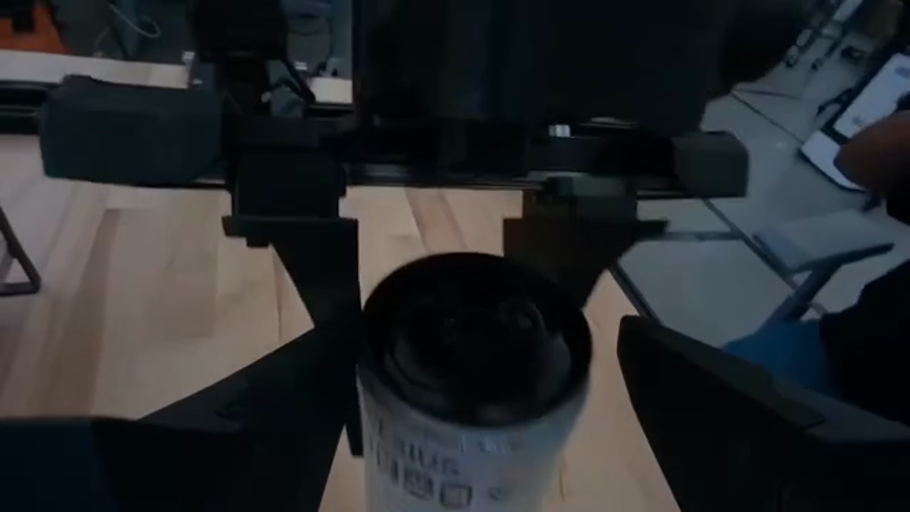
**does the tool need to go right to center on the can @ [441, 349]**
nope

